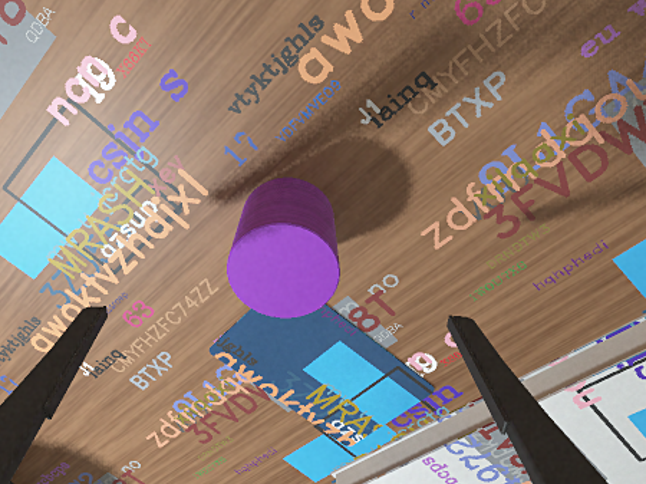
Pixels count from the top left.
The card sits 78 millimetres from the gripper's fingertips.
From the end effector fingertips to the cylinder it is 19 millimetres.
Measured sideways from the fingers, the position of the book is 128 millimetres right.
Only counting the approach direction, the book is forward of the fingertip plane by 23 millimetres.
